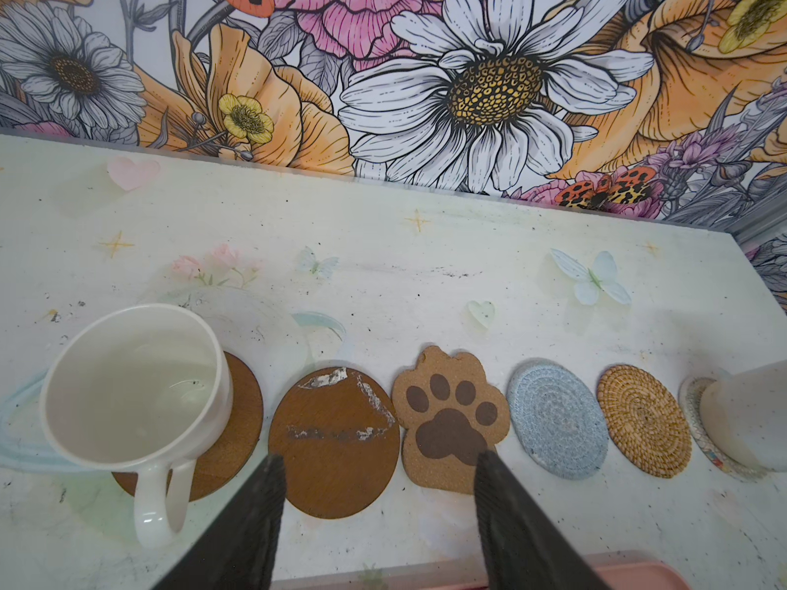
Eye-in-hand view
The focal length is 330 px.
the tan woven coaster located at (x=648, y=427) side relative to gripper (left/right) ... right
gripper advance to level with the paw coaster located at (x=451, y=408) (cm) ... 16.7
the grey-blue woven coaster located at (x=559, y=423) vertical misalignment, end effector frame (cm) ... 17.5 down
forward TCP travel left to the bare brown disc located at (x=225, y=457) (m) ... 0.106
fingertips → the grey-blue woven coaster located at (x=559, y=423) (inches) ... 11.9
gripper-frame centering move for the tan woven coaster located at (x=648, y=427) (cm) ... 28.1 right, then 19.6 down
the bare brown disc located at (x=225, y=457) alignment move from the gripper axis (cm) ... 12.0 left, then 13.4 down
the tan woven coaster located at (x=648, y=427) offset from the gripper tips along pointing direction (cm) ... 18.8
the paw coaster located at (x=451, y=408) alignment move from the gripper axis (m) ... 0.064 right, then 0.150 down
